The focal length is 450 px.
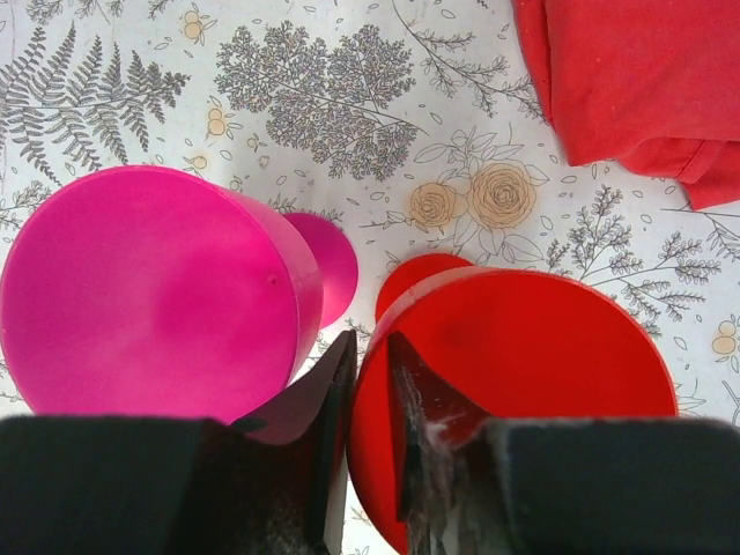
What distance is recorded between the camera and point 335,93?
27.1 cm

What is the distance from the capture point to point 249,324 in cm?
21.0

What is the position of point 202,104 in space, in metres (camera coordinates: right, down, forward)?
(-0.106, -0.111, 0.279)

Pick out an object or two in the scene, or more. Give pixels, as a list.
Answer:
- red wine glass (526, 348)

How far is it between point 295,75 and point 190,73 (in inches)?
2.63

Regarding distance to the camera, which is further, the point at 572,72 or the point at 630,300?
the point at 630,300

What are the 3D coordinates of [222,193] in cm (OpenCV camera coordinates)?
(-3.8, -2.2, 11.3)

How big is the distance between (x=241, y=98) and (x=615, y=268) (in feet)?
0.814

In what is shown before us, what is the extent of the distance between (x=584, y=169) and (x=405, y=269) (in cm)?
12.0

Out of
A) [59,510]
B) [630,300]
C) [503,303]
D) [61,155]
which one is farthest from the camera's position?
[61,155]

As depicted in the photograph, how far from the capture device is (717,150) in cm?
23.3

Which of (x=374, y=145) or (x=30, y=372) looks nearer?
(x=30, y=372)

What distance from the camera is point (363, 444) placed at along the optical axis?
0.125 m

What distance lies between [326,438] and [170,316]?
0.144 metres

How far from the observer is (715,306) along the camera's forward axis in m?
0.263

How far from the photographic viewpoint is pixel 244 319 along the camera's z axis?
21.1 cm

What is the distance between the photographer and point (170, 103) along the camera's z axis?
0.281 m

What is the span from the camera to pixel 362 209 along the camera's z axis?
276mm
